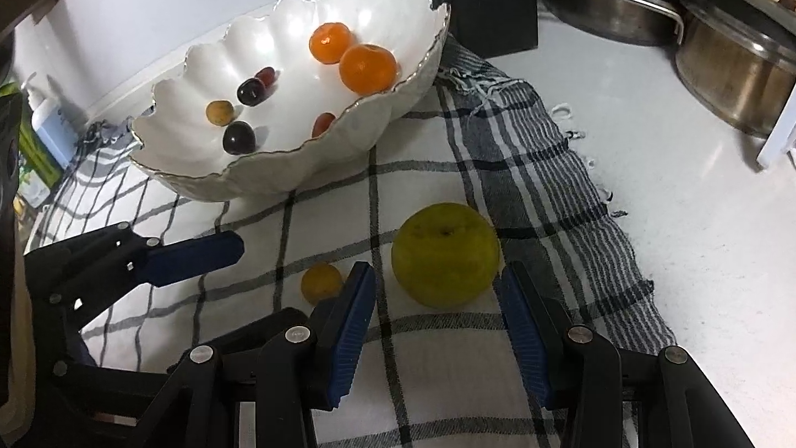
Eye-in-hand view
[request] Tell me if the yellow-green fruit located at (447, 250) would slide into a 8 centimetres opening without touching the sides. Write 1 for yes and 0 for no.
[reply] 1
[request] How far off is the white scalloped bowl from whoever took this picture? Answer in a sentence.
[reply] The camera sees the white scalloped bowl at a depth of 22.7 centimetres.
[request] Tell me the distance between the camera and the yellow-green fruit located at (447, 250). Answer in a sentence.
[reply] The range from the camera to the yellow-green fruit located at (447, 250) is 13.4 centimetres.
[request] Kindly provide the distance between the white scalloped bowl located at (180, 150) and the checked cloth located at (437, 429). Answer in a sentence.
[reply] distance from the white scalloped bowl located at (180, 150) to the checked cloth located at (437, 429) is roughly 27.8 centimetres
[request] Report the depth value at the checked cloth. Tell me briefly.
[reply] The checked cloth sits 11.9 centimetres from the camera.
